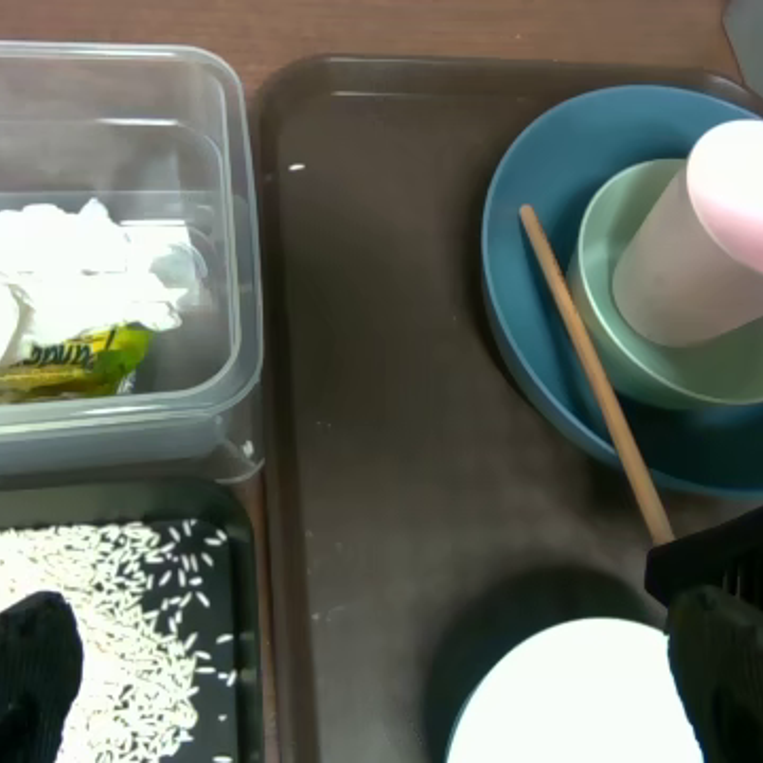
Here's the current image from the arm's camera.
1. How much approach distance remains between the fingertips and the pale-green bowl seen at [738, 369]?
20.1 cm more.
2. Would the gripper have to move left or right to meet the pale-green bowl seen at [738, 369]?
Easy: right.
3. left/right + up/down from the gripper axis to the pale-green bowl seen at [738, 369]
You'd move 16.2 cm right and 5.4 cm down.
